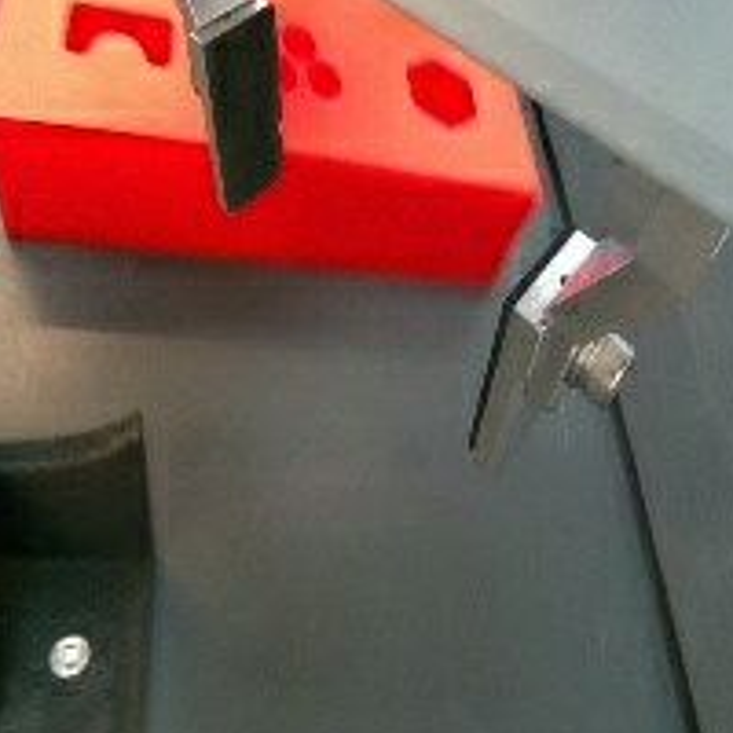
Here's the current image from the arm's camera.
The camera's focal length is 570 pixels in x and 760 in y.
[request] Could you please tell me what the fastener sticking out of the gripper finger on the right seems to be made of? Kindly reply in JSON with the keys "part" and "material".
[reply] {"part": "fastener on the right gripper finger", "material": "metal"}
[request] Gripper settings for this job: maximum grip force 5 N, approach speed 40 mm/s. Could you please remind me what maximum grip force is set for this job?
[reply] The maximum grip force is set to 5 N.
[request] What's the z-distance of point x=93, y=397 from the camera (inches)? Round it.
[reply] ~9 inches.
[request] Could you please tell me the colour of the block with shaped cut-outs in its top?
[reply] The block with shaped cut-outs is red.
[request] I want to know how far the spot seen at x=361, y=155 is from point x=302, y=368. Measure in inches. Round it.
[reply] ~3 inches.
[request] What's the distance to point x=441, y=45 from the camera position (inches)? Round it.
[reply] ~11 inches.
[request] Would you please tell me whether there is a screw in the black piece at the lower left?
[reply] Yes, there is.
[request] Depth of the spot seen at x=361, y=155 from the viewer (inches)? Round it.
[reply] ~9 inches.
